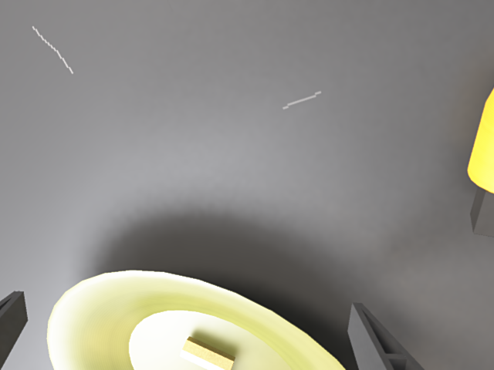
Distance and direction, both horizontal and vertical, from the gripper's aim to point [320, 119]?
That's 0.038 m to the right and 0.056 m up.

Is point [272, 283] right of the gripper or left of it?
Should be right.

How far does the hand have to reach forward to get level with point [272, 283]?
Approx. 0.026 m.

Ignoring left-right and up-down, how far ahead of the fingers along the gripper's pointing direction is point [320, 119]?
I'd say 0.011 m.

